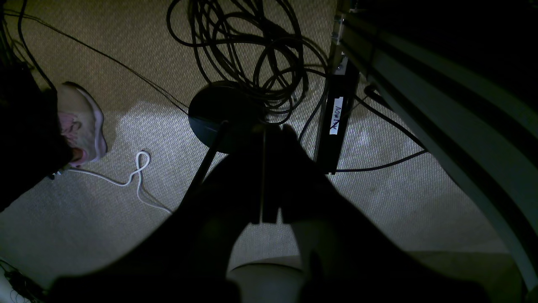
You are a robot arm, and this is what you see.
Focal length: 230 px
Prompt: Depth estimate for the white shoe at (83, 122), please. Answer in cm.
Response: 80.3 centimetres

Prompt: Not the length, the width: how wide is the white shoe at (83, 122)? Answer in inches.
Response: 6.0 inches

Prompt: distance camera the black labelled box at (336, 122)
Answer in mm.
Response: 757 millimetres

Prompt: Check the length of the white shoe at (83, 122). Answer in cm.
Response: 29.5 centimetres

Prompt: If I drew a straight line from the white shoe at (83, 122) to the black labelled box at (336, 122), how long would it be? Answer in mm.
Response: 882 millimetres

